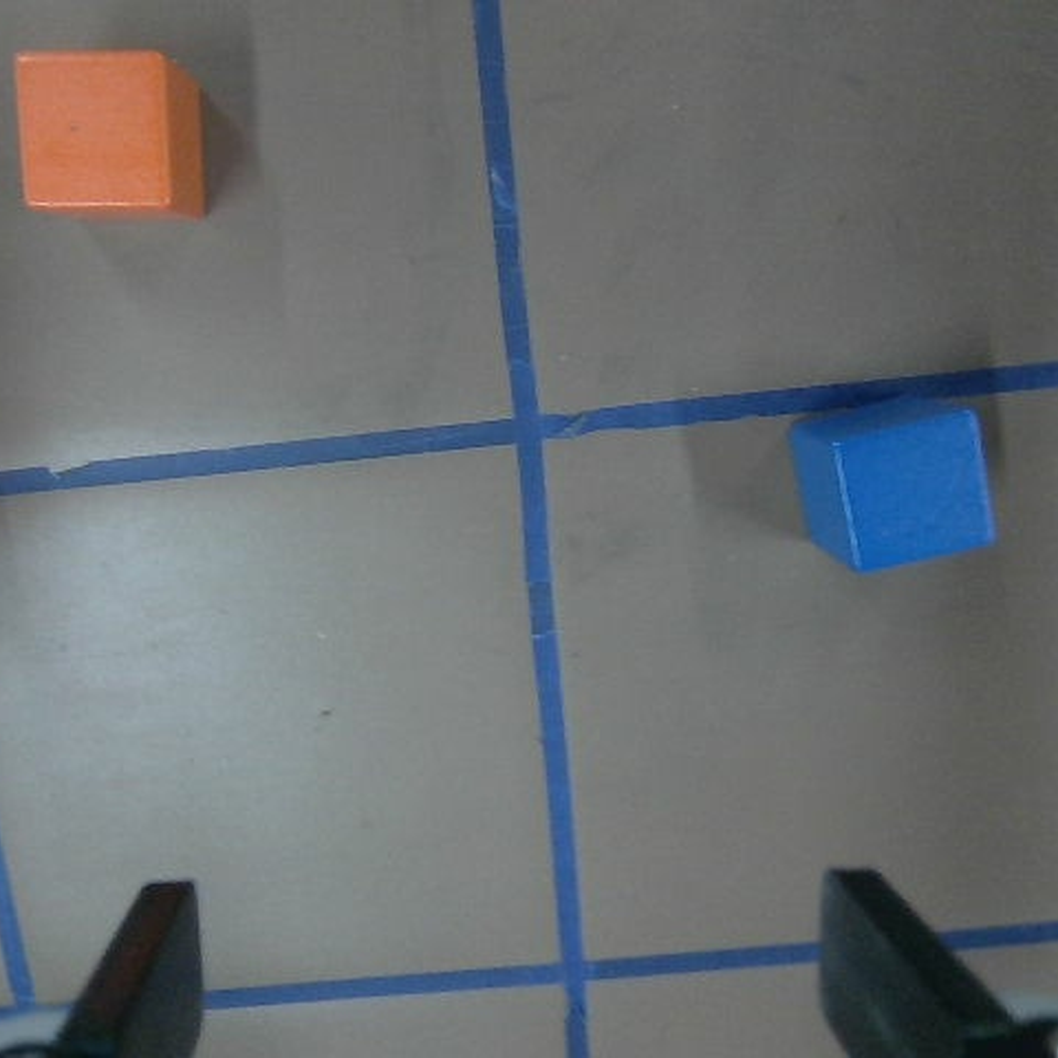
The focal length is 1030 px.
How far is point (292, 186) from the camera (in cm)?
38.2
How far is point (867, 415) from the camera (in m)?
0.374
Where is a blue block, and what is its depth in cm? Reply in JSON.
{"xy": [895, 490], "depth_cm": 35.1}
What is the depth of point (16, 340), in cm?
39.7
